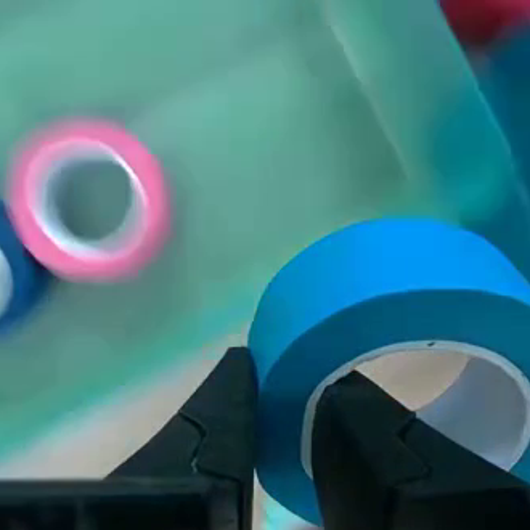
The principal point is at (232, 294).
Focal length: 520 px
Input: where is the pink roll relative to the camera? answer as x, y, z in millimeters, using x right, y up, z backward.
Output: -60, 58, -200
